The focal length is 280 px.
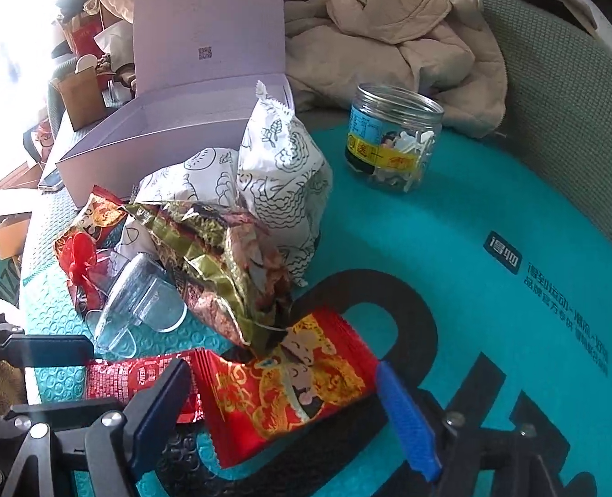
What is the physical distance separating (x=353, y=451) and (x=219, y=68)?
0.440 meters

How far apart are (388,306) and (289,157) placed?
100 mm

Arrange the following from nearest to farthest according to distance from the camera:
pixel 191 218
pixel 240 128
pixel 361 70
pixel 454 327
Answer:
pixel 191 218, pixel 454 327, pixel 240 128, pixel 361 70

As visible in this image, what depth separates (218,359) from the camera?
11.3cm

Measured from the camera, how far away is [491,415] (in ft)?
0.357

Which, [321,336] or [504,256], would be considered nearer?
[321,336]

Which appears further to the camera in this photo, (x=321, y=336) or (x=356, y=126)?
(x=356, y=126)

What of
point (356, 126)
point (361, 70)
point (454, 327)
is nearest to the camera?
point (454, 327)

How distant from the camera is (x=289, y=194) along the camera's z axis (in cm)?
12.8

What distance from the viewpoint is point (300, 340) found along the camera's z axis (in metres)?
0.122

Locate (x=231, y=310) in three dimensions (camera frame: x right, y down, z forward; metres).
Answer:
(-0.024, 0.020, 0.088)

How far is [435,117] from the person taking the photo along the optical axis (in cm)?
18.5

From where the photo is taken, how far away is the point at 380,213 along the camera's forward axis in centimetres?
21.3

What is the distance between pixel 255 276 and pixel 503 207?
0.929 ft

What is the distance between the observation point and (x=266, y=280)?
0.351 feet

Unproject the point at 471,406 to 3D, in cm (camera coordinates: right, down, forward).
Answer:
(9.1, 8.0, 11.3)

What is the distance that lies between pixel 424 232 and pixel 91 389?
0.794 feet

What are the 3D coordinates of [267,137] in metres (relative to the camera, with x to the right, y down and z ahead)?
(-0.017, -0.052, 0.123)

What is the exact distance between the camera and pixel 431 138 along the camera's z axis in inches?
7.84

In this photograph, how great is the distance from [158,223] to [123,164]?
130 millimetres

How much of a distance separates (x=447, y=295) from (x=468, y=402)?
0.070 metres

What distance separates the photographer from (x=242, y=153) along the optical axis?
159mm

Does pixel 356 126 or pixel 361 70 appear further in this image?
pixel 361 70
